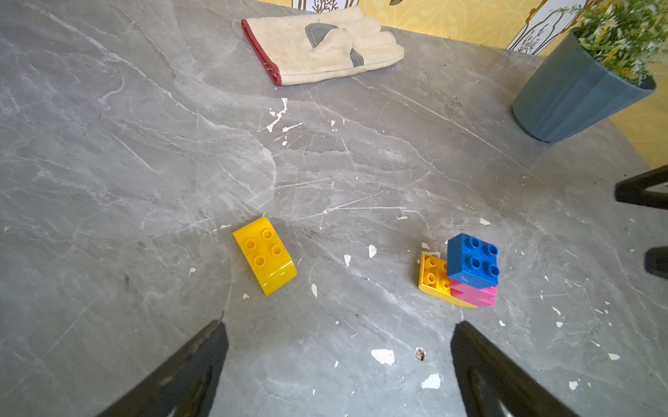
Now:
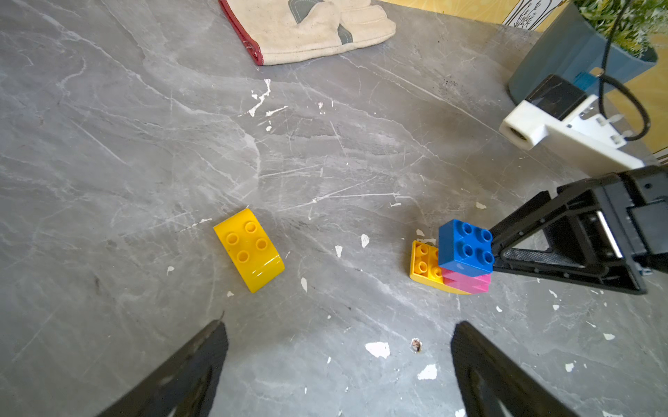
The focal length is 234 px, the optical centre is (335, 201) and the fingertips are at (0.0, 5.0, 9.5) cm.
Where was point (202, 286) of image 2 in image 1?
[220, 287]
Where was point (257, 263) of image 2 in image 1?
[272, 268]
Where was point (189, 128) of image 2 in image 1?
[212, 141]
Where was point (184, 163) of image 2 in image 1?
[208, 173]
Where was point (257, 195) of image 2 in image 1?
[273, 204]
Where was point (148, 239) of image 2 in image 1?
[173, 242]
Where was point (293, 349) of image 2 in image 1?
[302, 351]
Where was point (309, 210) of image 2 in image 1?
[320, 220]
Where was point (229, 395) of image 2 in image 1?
[242, 392]
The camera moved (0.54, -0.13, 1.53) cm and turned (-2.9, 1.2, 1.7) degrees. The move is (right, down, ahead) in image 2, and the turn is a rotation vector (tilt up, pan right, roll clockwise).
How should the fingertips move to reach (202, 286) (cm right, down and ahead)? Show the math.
Match in image 1: (220, 287)
Lens distortion: small
Corrected for the turn = (220, 287) rotated by (2.9, -1.2, -1.7) degrees = (218, 278)
Disparity in x = 218 - 202 = 16 px
Pixels from centre = 218 - 335 = -117 px
Depth = (focal length * move right - pixels from centre * move ahead) / disparity = (234 * 0.54 - (-117) * 1.53) / 16 = (126.36 - (-179.01)) / 16 = 305.37 / 16 = 19.1 cm
Right of the camera ≈ -10.9 cm
Down from the camera ≈ 6.5 cm
From the fingertips = (right, down, depth) - fingertips = (-10.9, 6.5, 19.1) - (0.0, 5.0, 9.5) = (-10.9, 1.5, 9.6) cm
Between the fingers? no
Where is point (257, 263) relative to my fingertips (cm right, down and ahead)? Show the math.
Match in image 1: (272, 268)
Lens distortion: small
Corrected for the turn = (272, 268) rotated by (2.9, -1.2, -1.7) degrees = (269, 258)
Disparity in x = 269 - 257 = 12 px
Pixels from centre = 269 - 335 = -66 px
Depth = (focal length * move right - pixels from centre * move ahead) / disparity = (234 * 0.54 - (-66) * 1.53) / 12 = (126.36 - (-100.98)) / 12 = 227.34 / 12 = 18.9 cm
Right of the camera ≈ -6.3 cm
Down from the camera ≈ 4.7 cm
From the fingertips = (right, down, depth) - fingertips = (-6.3, 4.7, 18.9) - (0.0, 5.0, 9.5) = (-6.3, -0.3, 9.4) cm
Between the fingers? no
